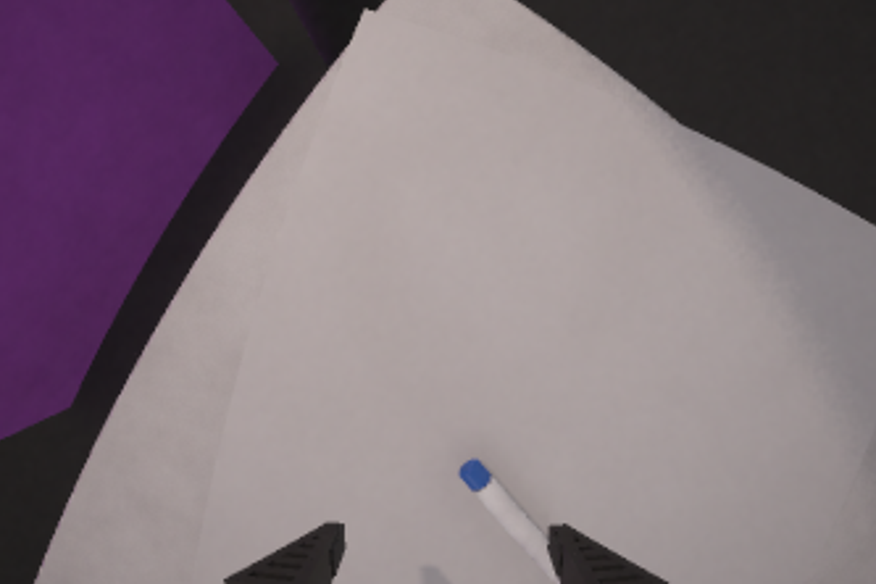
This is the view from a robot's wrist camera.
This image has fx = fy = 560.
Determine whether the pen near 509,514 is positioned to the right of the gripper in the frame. yes
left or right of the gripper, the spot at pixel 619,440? right
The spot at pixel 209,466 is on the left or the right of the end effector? left
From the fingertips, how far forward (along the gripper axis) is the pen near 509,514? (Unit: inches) 1.4 in
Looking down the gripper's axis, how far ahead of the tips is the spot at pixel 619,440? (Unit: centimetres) 4.6 cm
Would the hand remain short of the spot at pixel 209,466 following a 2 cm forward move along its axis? yes
